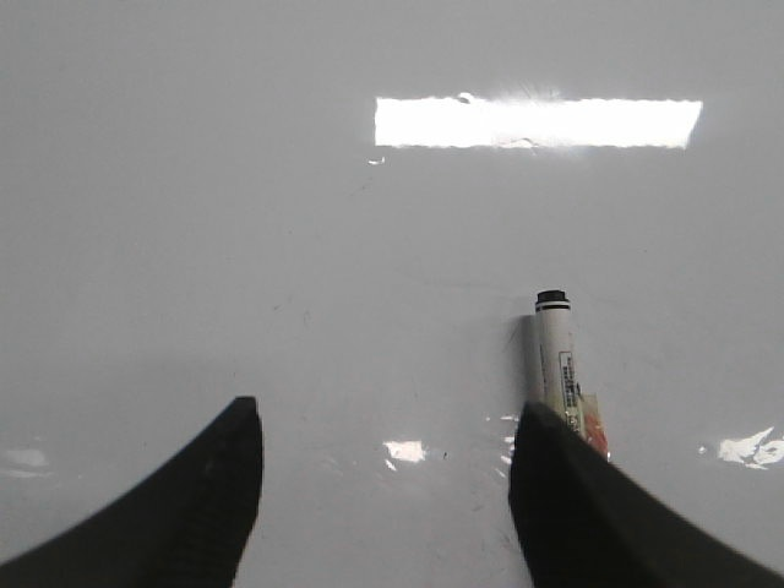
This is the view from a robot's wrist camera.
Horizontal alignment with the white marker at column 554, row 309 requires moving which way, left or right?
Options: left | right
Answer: right
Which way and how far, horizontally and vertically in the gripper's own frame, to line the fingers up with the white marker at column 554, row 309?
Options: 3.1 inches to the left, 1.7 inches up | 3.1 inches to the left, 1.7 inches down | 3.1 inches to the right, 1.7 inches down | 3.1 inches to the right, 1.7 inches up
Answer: 3.1 inches to the right, 1.7 inches down
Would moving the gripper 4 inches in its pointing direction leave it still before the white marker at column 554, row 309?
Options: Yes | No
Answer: Yes
